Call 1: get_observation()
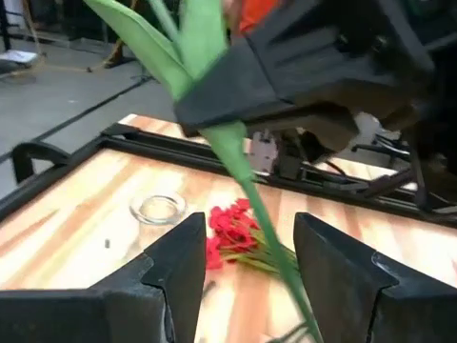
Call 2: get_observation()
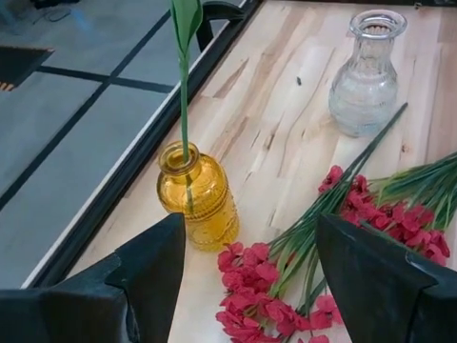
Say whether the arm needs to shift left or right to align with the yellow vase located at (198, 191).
The yellow vase located at (198, 191)? left.
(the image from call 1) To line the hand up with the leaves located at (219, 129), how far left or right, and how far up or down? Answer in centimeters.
1 centimetre to the left and 3 centimetres up should do it.
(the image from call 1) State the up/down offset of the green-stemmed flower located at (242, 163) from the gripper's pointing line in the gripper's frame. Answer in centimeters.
Roughly 2 centimetres up.
